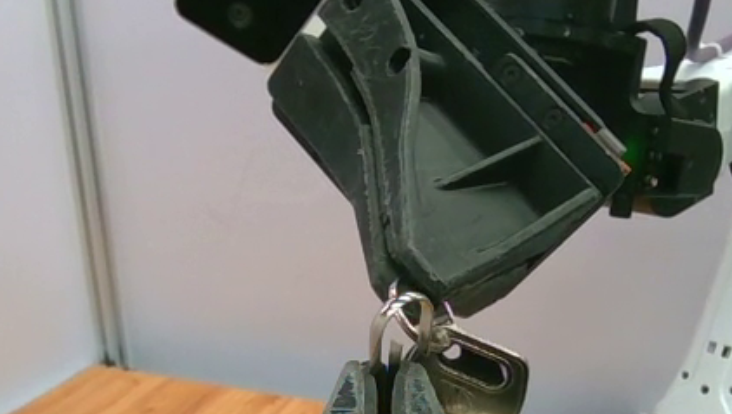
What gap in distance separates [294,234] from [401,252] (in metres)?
0.784

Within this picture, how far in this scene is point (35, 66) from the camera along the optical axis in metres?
0.948

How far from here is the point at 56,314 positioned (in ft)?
3.221

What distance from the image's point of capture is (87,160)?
3.314ft

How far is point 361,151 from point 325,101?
32mm

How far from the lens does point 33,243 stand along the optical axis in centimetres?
94.5

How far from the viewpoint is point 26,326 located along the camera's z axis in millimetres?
936

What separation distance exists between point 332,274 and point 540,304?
0.257 metres

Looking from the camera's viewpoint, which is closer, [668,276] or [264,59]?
[264,59]

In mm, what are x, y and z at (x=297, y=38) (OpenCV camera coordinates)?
(-21, -51, 237)

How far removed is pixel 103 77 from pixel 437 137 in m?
0.871

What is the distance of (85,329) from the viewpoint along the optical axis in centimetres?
103.2

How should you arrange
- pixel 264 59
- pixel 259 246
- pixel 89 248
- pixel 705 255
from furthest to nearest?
1. pixel 89 248
2. pixel 259 246
3. pixel 705 255
4. pixel 264 59

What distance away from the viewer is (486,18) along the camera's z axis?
0.231 meters

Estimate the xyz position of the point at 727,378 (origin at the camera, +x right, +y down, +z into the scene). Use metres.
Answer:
(0.246, 0.116, 0.490)

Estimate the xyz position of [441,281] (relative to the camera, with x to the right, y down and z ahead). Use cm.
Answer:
(1.5, 1.5, 15.2)

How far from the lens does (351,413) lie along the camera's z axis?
0.361 feet

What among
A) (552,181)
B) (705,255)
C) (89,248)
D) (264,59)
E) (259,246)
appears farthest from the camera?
(89,248)

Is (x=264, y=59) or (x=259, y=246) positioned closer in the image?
(x=264, y=59)

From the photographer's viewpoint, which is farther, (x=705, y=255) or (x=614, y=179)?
(x=705, y=255)

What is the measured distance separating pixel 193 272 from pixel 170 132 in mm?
185

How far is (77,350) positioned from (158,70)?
0.394m

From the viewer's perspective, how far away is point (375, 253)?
0.547 ft
